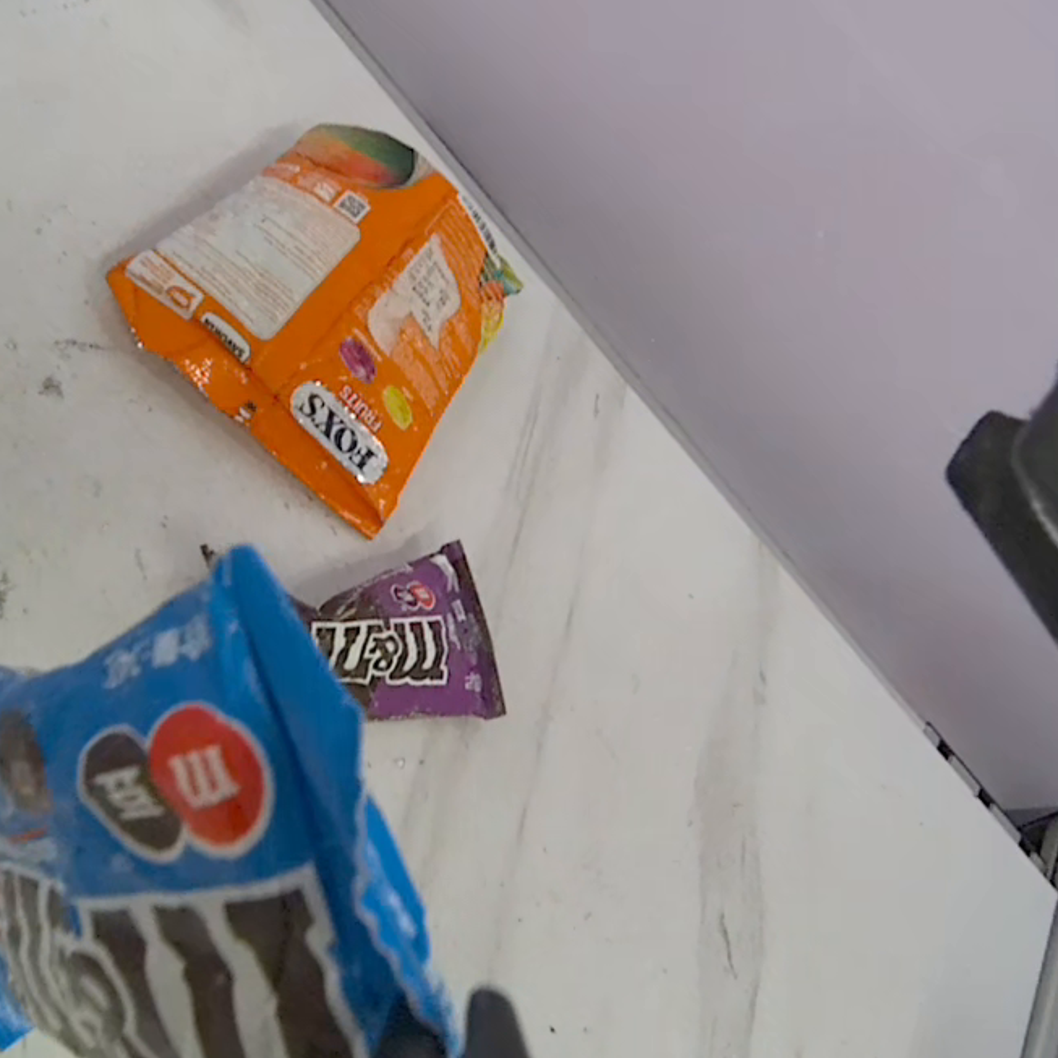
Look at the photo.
### Would a robot that picked up the small blue crinkly snack packet @ 187,921 and carried it to the orange packet @ 328,294 need to move it farther from the camera or closer to the camera?
farther

### To place the orange packet @ 328,294 at the small blue crinkly snack packet @ 187,921, would a person move it down or up in the picture?
down

### Considering the gripper fingers open to 28 cm, is the orange packet @ 328,294 narrow enough to fit between them? Yes or no?
yes

